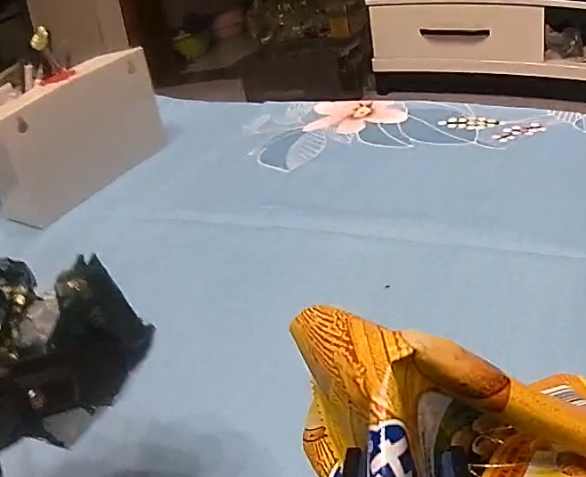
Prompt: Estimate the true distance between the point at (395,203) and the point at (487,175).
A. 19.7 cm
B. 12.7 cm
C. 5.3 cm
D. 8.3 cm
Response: D

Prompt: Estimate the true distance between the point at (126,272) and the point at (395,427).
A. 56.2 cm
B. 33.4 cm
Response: B

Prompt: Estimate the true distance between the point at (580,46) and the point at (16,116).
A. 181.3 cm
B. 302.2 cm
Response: A

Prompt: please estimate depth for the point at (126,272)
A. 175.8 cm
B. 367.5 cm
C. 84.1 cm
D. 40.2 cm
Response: D

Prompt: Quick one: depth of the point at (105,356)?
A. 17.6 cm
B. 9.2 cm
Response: A

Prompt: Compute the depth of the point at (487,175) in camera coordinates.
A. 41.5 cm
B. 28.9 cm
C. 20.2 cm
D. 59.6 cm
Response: A

